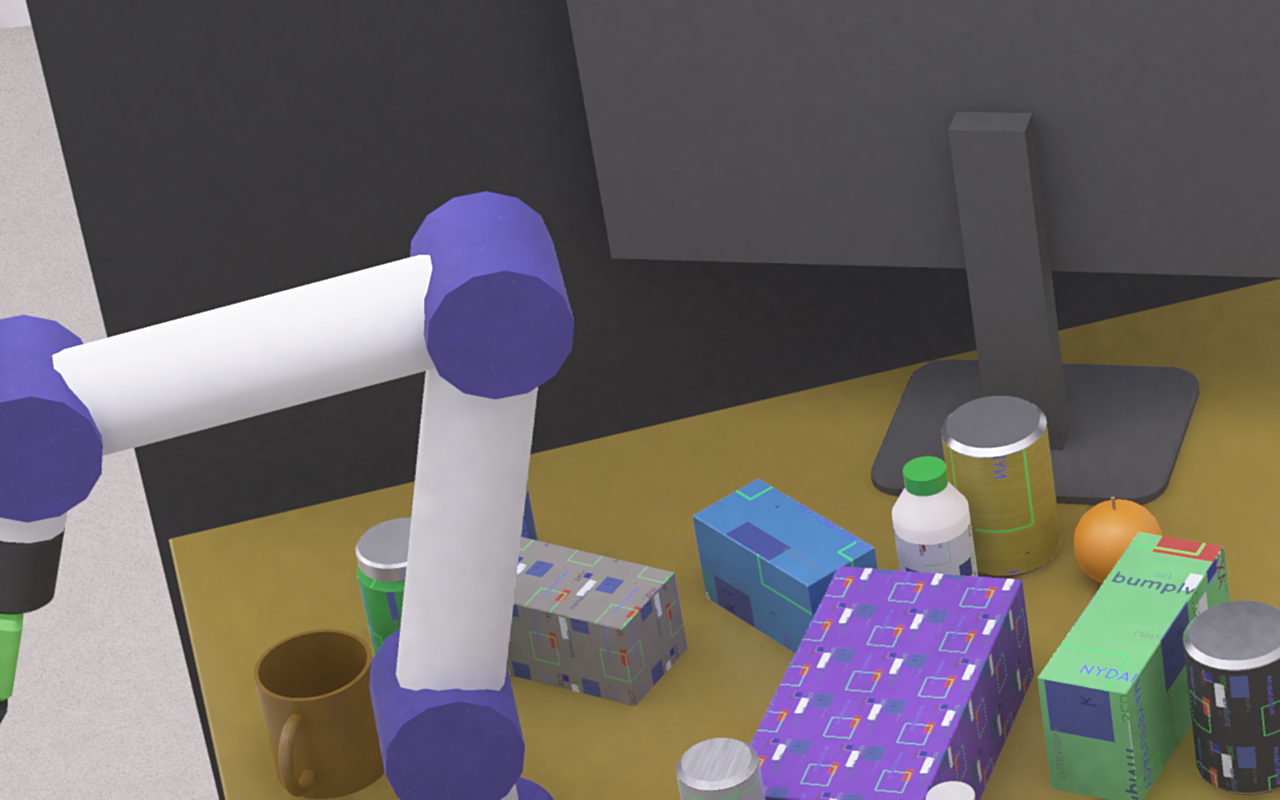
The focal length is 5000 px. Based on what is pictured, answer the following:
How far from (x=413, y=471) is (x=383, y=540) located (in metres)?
0.342

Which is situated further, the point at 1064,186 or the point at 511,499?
the point at 1064,186

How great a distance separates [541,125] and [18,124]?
2.653m

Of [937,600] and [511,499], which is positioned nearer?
[511,499]

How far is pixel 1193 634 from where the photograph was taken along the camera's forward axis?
10.678 ft

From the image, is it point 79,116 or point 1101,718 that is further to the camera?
point 79,116

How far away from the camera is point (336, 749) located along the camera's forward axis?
11.176 ft

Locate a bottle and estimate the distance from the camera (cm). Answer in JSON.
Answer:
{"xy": [932, 522], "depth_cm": 345.3}

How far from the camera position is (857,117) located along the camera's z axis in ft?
11.656

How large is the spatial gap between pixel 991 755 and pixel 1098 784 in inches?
3.21

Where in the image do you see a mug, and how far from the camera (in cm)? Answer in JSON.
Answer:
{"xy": [320, 713], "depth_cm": 338.9}

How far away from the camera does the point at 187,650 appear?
12.585 ft

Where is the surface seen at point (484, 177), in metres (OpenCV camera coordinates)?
(-0.114, -0.164, 3.674)

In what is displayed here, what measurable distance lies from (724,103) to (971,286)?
220 millimetres

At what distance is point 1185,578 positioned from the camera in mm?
3336

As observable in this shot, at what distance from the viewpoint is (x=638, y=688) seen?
346.3 centimetres

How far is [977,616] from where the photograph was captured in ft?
11.010

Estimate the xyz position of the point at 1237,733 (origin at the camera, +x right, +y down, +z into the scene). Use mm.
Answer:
(389, 217, 3252)

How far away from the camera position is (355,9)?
3.582 meters
